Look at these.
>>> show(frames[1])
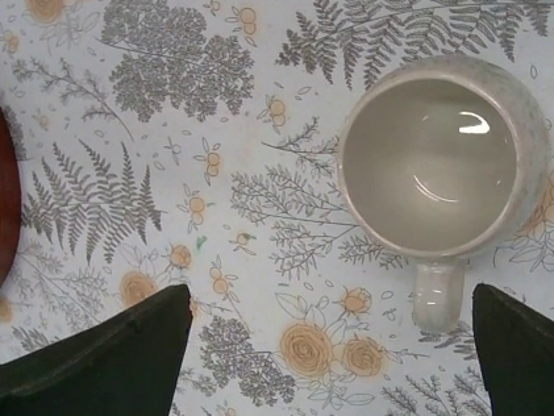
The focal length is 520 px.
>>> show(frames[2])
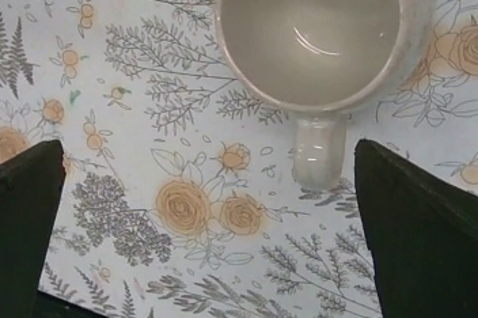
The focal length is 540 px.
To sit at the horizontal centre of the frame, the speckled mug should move left.
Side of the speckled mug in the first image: right.
